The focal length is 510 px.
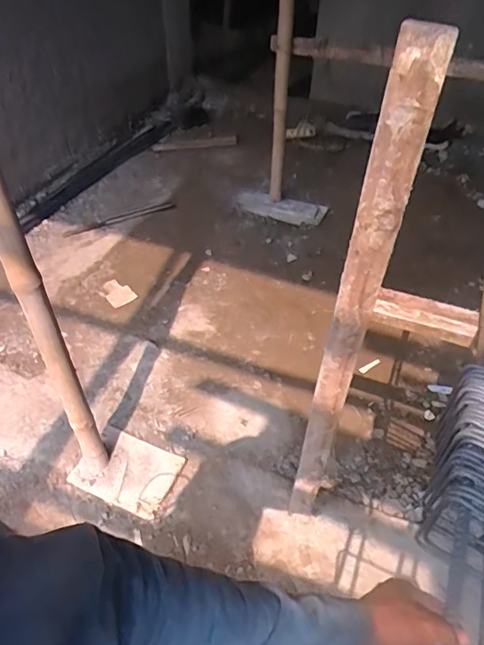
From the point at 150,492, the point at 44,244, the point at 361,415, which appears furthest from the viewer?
the point at 44,244

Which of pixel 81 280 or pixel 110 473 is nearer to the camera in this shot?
pixel 110 473

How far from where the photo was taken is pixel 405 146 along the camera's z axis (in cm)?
60.7

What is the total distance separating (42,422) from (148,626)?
1.423 m

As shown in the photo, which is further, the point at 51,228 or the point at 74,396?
the point at 51,228

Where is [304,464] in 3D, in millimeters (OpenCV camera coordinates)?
(149, 340, 1216)

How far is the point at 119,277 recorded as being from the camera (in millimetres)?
2315

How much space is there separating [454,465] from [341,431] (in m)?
1.090

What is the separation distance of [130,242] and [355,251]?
188.6 cm

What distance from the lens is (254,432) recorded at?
1.675 metres

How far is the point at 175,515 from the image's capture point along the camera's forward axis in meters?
1.461

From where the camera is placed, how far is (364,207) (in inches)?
27.12

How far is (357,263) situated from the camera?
0.754m

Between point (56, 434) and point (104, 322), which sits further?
point (104, 322)

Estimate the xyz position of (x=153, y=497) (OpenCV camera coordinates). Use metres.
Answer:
(-0.256, 0.507, 1.474)

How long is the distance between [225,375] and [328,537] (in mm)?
685

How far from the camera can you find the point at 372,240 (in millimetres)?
720

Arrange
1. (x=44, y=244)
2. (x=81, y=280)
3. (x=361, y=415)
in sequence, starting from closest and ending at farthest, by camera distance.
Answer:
(x=361, y=415) < (x=81, y=280) < (x=44, y=244)

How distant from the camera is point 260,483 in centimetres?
153.8

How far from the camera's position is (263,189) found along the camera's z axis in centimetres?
271.7

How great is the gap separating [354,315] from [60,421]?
3.745 feet

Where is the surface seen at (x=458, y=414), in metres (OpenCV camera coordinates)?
(0.298, 0.126, 0.698)

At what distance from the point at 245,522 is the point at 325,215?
1589 mm
